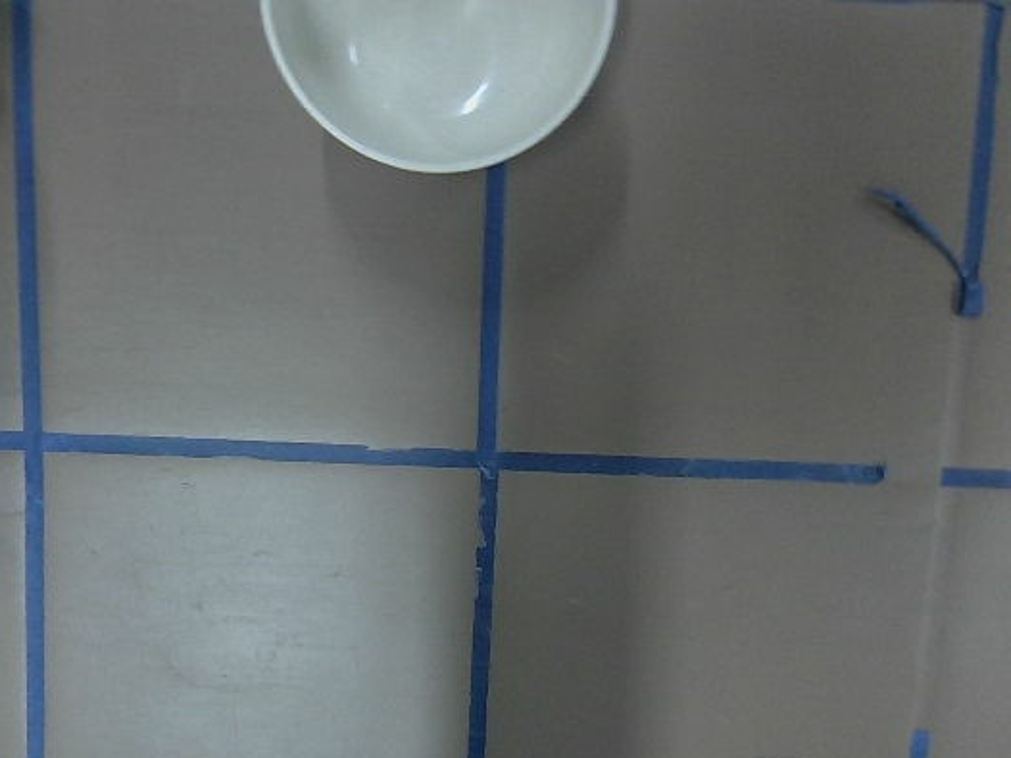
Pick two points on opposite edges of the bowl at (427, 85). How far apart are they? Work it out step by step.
True span ≈ 12.8 cm
Opposite edges: (289, 86), (591, 86)
Apparent span = 591 - 289 = 302 px
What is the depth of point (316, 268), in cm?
45.3
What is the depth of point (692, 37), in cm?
43.9
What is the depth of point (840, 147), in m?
0.445
